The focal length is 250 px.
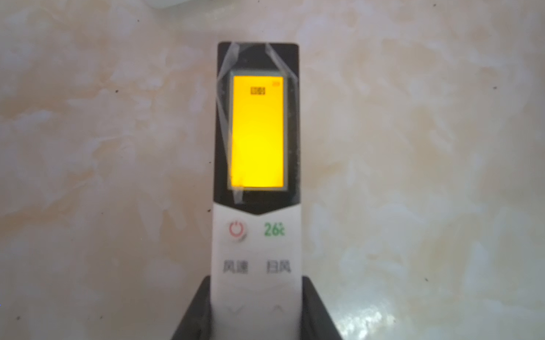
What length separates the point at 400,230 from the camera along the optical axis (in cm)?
13.2

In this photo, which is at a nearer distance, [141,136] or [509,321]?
[141,136]

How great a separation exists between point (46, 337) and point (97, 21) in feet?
0.461

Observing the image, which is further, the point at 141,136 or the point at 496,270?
the point at 496,270

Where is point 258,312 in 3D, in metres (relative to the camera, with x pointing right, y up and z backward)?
(-0.005, -0.040, -0.078)

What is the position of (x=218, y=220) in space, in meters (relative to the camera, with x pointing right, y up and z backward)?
(-0.017, -0.015, -0.078)

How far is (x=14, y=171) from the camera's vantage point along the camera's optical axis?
0.107 m

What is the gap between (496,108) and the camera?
0.468ft

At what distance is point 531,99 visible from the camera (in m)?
0.146

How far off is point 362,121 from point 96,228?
140mm

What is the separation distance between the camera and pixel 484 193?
0.451ft

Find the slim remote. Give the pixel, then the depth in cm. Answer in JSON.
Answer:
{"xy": [257, 247], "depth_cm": 7.8}

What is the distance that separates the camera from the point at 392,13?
138 mm

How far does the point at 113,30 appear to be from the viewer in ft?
0.380

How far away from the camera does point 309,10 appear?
13.1cm

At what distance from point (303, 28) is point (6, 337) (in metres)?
0.195

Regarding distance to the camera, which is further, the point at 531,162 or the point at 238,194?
the point at 531,162

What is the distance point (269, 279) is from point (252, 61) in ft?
0.215
